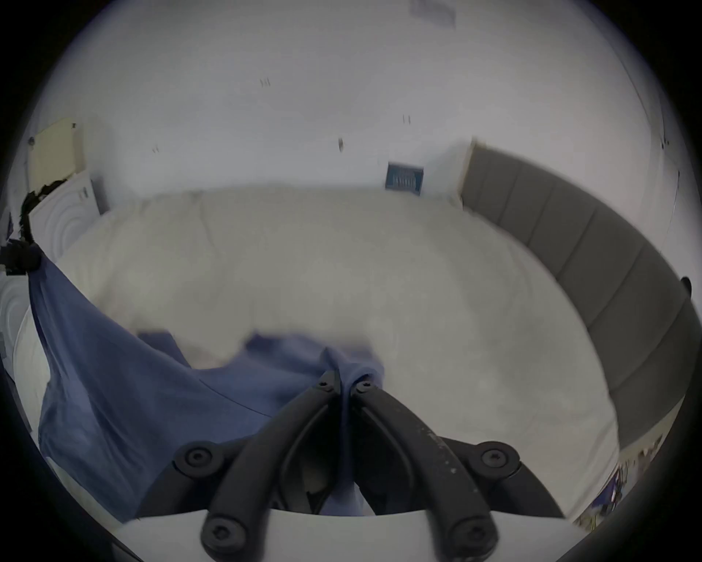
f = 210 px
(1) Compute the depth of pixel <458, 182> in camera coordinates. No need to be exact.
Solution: Its depth is about 86 centimetres.
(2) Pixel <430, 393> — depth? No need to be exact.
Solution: 22 centimetres, roughly.
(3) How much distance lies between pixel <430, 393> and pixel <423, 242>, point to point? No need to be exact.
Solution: Straight line: 37 centimetres.
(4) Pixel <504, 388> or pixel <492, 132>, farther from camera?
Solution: Pixel <492, 132> lies farther out.
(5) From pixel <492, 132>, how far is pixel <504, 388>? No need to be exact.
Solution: Roughly 115 centimetres.
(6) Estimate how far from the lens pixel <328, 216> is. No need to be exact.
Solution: About 55 centimetres.
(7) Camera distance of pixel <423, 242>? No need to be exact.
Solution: Close to 49 centimetres.
